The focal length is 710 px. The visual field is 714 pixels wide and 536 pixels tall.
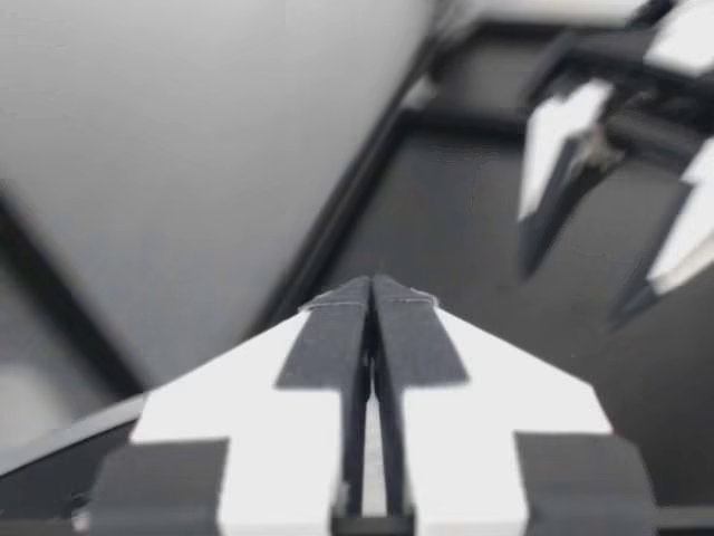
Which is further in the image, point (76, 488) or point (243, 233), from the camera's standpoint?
point (243, 233)

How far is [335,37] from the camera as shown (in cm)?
59.3

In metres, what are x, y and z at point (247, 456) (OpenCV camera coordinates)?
(-0.011, 0.016, 0.059)

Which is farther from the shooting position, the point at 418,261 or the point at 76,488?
the point at 418,261

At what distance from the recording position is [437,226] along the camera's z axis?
0.612 m

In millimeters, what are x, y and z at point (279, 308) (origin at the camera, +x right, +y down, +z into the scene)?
(-83, 38, 600)

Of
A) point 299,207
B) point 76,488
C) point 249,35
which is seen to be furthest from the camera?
point 299,207

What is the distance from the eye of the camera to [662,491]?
0.443 metres

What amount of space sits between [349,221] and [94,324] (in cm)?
26.7

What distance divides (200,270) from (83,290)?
0.367ft

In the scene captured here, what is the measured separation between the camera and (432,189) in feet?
2.100

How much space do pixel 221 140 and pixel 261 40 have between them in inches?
3.07

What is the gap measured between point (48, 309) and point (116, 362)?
0.072m

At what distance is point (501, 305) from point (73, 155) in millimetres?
320

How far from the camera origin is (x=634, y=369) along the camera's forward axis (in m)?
0.497

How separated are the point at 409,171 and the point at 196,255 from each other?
0.230 metres

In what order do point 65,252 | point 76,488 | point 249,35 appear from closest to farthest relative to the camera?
point 76,488, point 65,252, point 249,35

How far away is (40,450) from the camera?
0.741 ft

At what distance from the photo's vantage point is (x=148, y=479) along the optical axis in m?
0.056

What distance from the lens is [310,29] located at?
558mm

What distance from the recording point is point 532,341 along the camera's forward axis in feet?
1.720

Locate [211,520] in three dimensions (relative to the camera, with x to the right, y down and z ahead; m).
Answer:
(-0.012, 0.019, 0.053)
